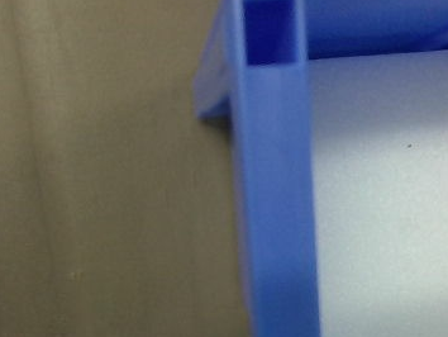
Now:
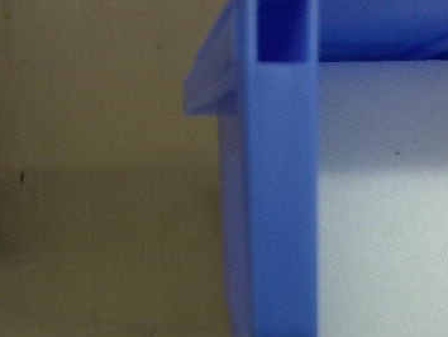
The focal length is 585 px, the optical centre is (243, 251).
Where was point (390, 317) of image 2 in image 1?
out of view
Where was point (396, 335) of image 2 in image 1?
out of view
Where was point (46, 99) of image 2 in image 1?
out of view
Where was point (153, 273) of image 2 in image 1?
out of view
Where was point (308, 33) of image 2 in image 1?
moved
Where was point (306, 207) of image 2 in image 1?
moved
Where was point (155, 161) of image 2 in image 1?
out of view
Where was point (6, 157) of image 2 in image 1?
out of view
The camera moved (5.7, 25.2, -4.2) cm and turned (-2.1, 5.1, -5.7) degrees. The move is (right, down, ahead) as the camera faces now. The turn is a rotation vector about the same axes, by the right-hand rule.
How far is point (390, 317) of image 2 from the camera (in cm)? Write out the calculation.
Same point in image 1: out of view, so can't triangulate
Depth ≈ 22.9 cm
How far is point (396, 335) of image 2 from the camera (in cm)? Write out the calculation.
Same point in image 1: out of view, so can't triangulate
Depth ≈ 23.0 cm
